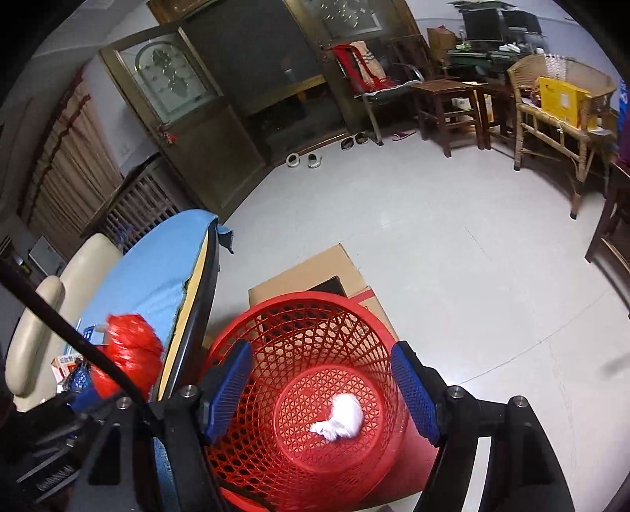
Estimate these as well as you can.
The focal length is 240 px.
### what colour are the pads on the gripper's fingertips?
blue

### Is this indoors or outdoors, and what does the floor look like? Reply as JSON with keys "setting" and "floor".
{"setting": "indoors", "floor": "pale, smooth tiles"}

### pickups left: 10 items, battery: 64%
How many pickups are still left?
10 items

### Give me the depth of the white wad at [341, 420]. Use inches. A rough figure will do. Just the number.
10

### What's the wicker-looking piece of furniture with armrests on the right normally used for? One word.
sitting

